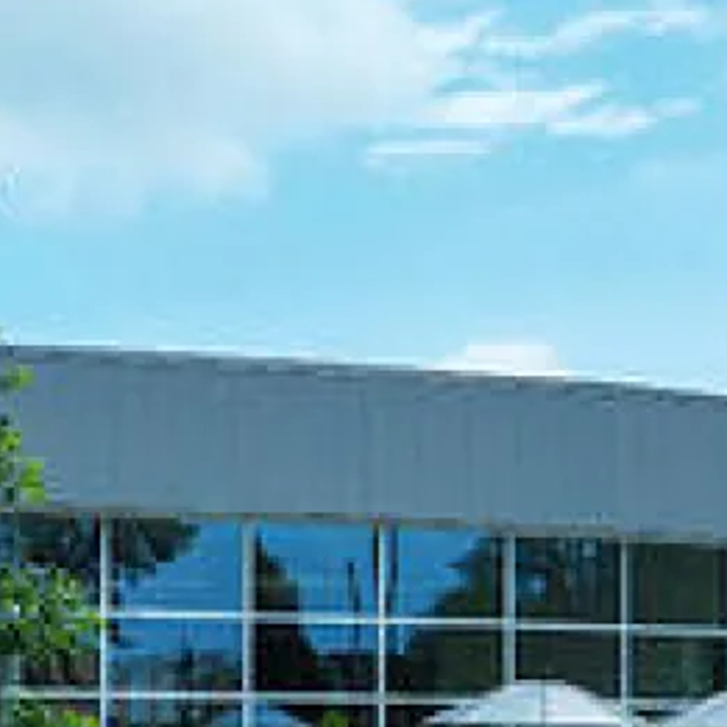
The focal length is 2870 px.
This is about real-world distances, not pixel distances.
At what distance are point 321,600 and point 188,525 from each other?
1.59 m

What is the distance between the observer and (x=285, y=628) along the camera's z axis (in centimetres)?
2885

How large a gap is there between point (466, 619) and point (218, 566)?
2.79 metres

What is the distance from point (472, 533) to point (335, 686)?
2.24m

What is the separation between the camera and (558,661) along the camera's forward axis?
1190 inches

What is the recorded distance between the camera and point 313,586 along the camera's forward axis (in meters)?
29.0

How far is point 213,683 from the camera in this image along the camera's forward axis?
93.4 ft

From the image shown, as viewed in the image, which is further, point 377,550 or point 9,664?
point 377,550

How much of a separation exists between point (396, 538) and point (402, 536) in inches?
2.9

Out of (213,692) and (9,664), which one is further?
(213,692)

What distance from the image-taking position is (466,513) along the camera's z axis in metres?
29.2

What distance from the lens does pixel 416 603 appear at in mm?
29506

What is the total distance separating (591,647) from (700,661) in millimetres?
1507

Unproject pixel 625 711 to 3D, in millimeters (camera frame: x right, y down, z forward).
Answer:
(2706, 3602, 29771)

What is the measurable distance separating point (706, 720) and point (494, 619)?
2531 mm

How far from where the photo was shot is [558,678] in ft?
99.3

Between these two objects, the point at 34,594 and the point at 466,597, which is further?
the point at 466,597

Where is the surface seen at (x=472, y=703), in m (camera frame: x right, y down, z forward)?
(1.11, 3.46, 29.22)

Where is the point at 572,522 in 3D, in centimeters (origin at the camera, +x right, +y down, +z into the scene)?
(216, 164, 2979)

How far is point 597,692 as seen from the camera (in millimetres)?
30498

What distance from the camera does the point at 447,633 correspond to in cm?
2962
